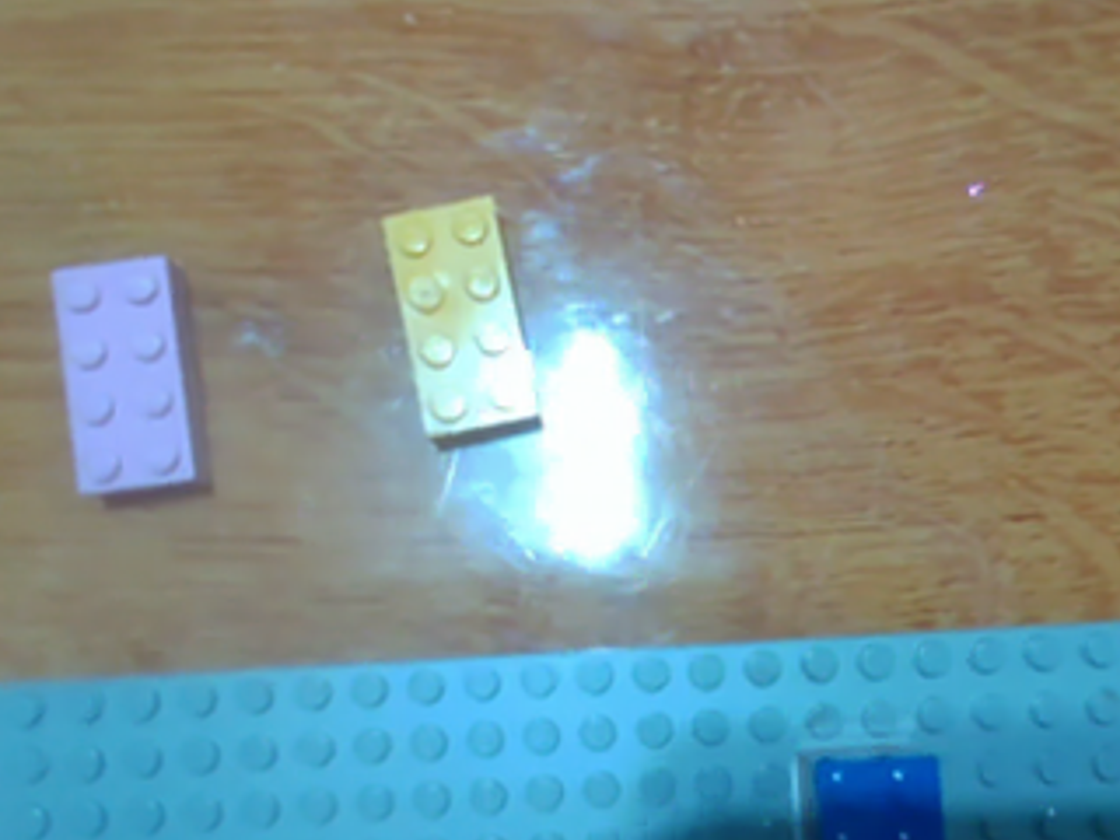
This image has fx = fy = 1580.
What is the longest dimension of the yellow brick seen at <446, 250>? 32 millimeters, roughly.
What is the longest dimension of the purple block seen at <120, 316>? close to 32 millimeters
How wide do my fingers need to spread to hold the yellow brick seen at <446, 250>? Close to 16 millimeters.
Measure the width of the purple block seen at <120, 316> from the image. Just about 17 millimeters.
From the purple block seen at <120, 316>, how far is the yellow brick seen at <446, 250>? About 46 millimeters.
